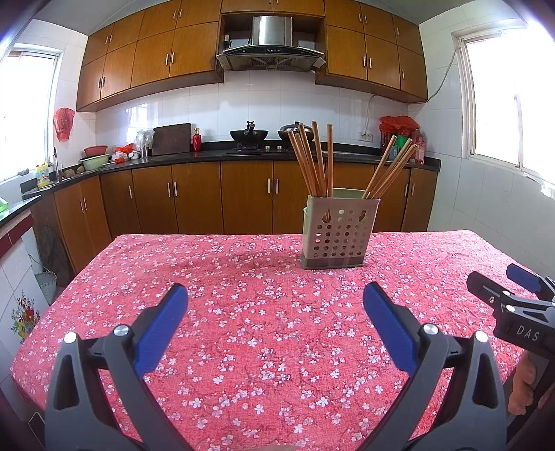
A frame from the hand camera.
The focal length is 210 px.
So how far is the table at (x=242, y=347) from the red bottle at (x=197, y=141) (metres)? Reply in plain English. They're about 1.95 m apart.
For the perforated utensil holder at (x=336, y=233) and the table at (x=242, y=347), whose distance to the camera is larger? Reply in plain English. The perforated utensil holder is deeper.
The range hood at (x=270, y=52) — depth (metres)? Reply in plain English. I'd say 1.24 m.
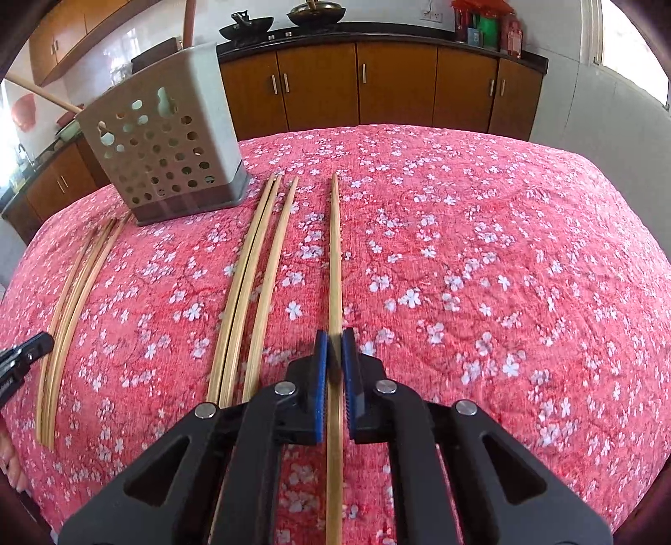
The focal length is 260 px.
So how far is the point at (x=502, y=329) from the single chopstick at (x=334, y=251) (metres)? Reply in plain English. They're about 0.11 m apart.
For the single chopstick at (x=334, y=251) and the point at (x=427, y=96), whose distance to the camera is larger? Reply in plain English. The point at (x=427, y=96) is deeper.
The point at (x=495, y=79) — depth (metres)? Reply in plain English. I'd say 0.92 m.
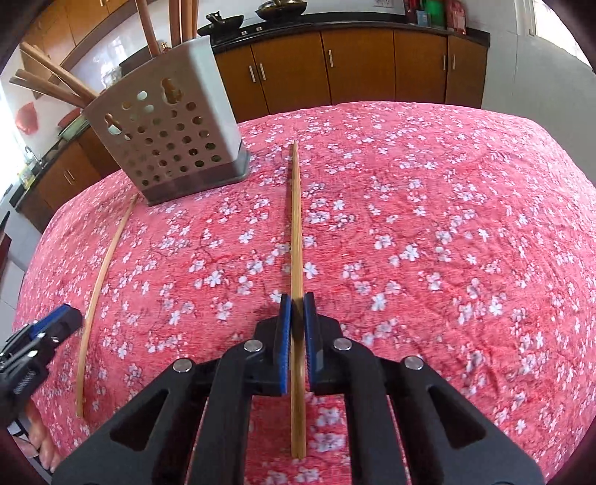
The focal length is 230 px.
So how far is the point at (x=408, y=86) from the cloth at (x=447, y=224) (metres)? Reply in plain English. They're about 1.44 m apart.
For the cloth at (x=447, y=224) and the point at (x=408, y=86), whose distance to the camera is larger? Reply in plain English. The point at (x=408, y=86) is deeper.
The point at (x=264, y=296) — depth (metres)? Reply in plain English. I'd say 0.14 m.
